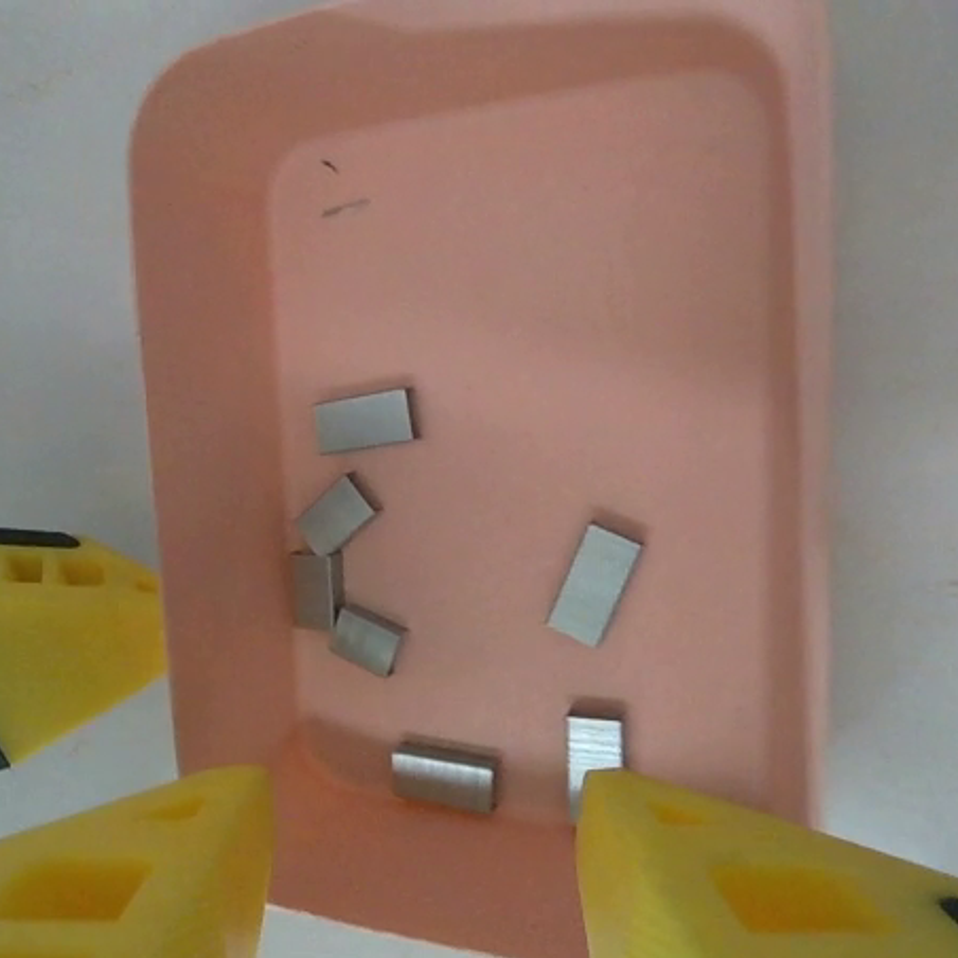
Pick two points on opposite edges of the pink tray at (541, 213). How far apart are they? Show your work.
Physical size ≈ 14.0 cm
Edge pixels: (155, 483), (823, 483)
Size in the image = 823 - 155 = 668 px
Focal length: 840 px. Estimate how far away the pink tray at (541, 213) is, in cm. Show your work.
Distance from the camera = focal length · physical size / size in the image = 840 · 14.0 / 668 = 17.6 cm
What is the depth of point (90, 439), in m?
0.24
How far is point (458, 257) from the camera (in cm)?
19.1
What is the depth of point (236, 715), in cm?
20.1
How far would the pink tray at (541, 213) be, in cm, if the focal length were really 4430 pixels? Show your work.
Distance from the camera = focal length · physical size / size in the image = 4430 · 14.0 / 668 = 92.8 cm
